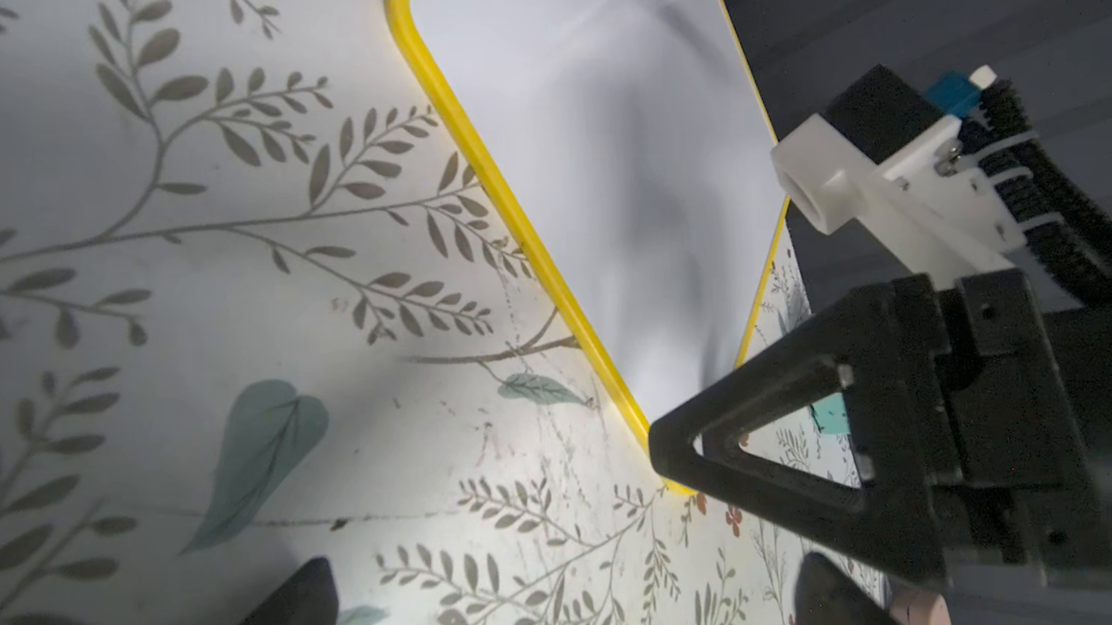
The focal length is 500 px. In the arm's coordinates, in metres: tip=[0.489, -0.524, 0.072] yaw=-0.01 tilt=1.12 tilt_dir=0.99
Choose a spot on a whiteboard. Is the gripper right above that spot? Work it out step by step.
Whiteboard: at (591, 143)
Where the gripper would land: (431, 566)
Error right in the picture ≈ 0.055 m
Error up in the picture ≈ 0.143 m
Picture right, in the arm's axes = (cos(yaw), sin(yaw)) = (cos(-0.01), sin(-0.01)) = (1.000, -0.010)
Picture up, in the arm's axes = (-sin(yaw), cos(yaw)) = (0.010, 1.000)
Move = error right · picture right + error up · picture up = 0.055 · (1.000, -0.010) + 0.143 · (0.010, 1.000) = (0.056, 0.142) m
Target = tip + move = (0.489, -0.524) + (0.056, 0.142) = (0.545, -0.382) m
Distance to move = √(0.056² + 0.142²) = 0.153 m
Lined up (within 0.02 m)? 0.153 ≥ 0.02, so no
